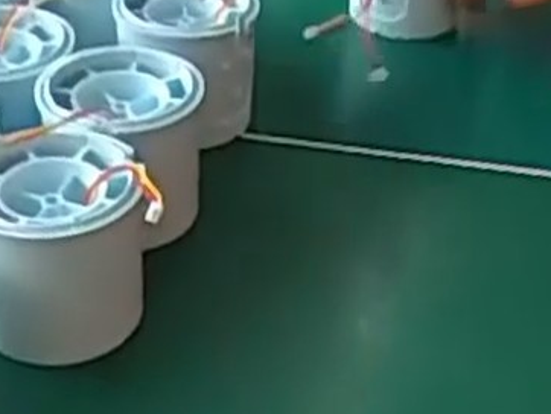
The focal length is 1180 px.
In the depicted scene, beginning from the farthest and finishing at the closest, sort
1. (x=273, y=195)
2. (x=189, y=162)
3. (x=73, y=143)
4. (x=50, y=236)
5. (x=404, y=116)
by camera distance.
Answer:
(x=404, y=116) > (x=273, y=195) > (x=189, y=162) > (x=73, y=143) > (x=50, y=236)

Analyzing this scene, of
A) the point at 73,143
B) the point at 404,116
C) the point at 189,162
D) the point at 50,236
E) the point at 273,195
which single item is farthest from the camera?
the point at 404,116

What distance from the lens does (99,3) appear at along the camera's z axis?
1.489 feet

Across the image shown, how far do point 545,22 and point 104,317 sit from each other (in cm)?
24.9

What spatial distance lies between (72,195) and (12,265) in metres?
0.034

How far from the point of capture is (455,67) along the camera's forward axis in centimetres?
52.3

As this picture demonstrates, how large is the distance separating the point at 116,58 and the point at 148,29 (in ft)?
0.072

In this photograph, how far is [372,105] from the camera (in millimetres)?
531

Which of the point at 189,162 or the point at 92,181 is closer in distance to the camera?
the point at 92,181

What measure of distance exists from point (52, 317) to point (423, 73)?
23.8cm

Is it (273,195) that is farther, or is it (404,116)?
(404,116)

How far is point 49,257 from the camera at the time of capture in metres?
0.340

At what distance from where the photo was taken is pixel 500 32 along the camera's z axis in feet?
1.678

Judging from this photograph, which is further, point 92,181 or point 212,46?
point 212,46

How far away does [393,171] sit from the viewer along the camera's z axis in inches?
18.09

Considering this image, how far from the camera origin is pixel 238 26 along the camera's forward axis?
439 millimetres

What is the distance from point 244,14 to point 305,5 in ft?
1.323

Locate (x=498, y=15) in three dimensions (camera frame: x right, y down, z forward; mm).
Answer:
(97, -83, 508)

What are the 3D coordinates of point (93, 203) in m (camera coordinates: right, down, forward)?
(-0.054, -0.001, 0.352)

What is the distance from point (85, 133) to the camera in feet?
1.213

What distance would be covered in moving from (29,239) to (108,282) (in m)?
0.034

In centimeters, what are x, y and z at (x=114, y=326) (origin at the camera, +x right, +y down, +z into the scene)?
(-4.9, 3.6, 36.7)

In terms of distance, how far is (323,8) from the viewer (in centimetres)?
84.1
